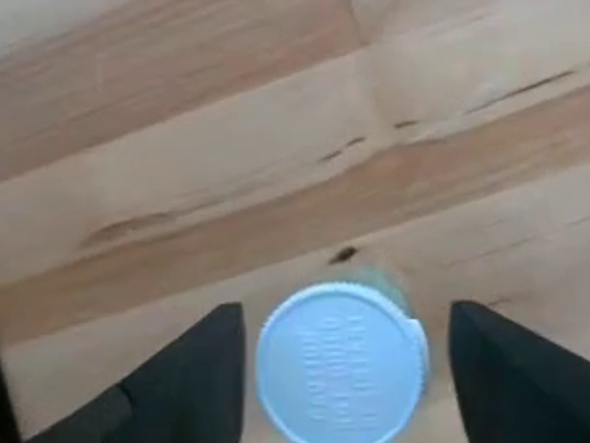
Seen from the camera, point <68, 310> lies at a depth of 6.8 inches.
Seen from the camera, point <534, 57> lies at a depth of 6.1 inches.
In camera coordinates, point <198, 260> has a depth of 6.6 inches.
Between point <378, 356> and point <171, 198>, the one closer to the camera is point <378, 356>.
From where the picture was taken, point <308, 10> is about 6.5 inches away.
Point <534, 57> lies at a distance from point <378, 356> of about 3.7 inches.
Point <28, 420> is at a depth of 6.9 inches.
